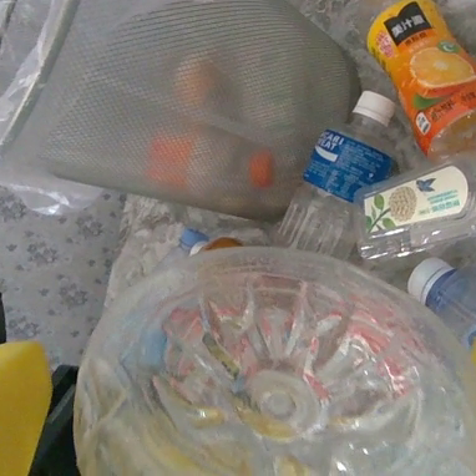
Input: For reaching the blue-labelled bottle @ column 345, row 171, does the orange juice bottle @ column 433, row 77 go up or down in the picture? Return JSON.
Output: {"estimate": "down"}
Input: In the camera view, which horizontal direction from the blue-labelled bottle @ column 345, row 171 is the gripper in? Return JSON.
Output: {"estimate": "left"}
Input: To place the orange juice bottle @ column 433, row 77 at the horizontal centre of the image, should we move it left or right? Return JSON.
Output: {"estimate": "left"}
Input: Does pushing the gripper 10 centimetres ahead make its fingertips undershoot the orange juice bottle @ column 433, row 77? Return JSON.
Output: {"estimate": true}
